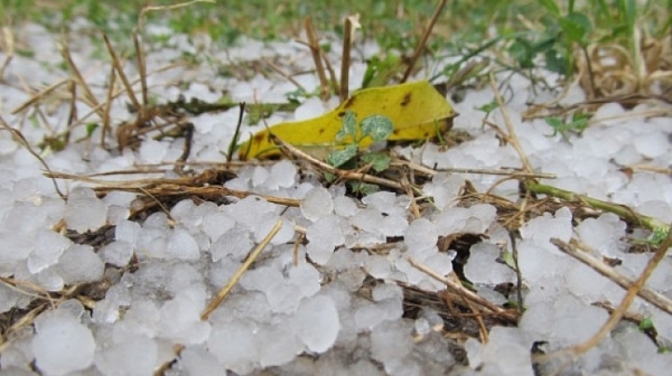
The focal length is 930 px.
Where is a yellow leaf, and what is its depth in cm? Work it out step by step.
Pixel: (365, 103)
Opposite edges: (240, 148), (448, 103)
Span in pixels = √((448 - 240)² + (148 - 103)²) = 213 px
True span ≈ 7.0 cm
Depth = focal length · true span / span in pixels = 930 · 7.0 / 213 = 30.6 cm
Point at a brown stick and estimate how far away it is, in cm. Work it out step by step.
Pixel: (317, 58)
Opposite edges: (307, 18), (327, 99)
Span in pixels = √((327 - 307)² + (99 - 18)²) = 83 px
True span ≈ 2.9 cm
Depth = focal length · true span / span in pixels = 930 · 2.9 / 83 = 32.5 cm
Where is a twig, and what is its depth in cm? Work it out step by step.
Pixel: (170, 187)
Opposite edges: (45, 174), (300, 200)
Span in pixels = √((300 - 45)² + (200 - 174)²) = 256 px
True span ≈ 7.6 cm
Depth = focal length · true span / span in pixels = 930 · 7.6 / 256 = 27.6 cm
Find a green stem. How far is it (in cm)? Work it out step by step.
Pixel: (599, 205)
Opposite edges: (525, 184), (669, 227)
Span in pixels = √((669 - 525)² + (227 - 184)²) = 150 px
True span ≈ 4.3 cm
Depth = focal length · true span / span in pixels = 930 · 4.3 / 150 = 26.7 cm
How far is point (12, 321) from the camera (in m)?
0.24
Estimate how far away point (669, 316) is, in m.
0.23
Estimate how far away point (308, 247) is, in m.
0.25
